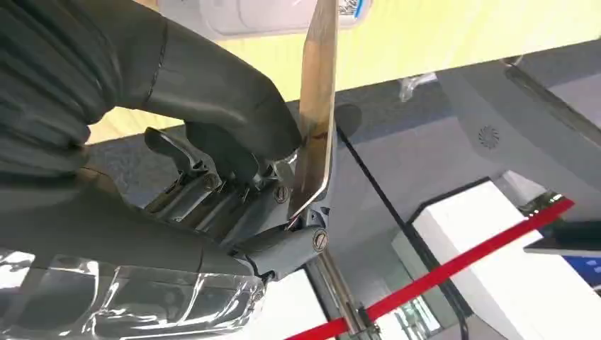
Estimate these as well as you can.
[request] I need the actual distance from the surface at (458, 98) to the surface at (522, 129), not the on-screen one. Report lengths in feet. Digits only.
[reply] 1.0
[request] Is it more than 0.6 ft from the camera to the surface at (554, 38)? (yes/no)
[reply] yes
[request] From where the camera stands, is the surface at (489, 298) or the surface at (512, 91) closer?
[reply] surface at (512, 91)
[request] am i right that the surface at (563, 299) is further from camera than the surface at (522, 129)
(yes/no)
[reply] yes
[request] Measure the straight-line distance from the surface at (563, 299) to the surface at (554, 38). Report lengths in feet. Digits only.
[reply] 11.2
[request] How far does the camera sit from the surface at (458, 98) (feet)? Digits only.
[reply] 4.2
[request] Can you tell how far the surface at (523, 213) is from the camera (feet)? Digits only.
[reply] 11.0
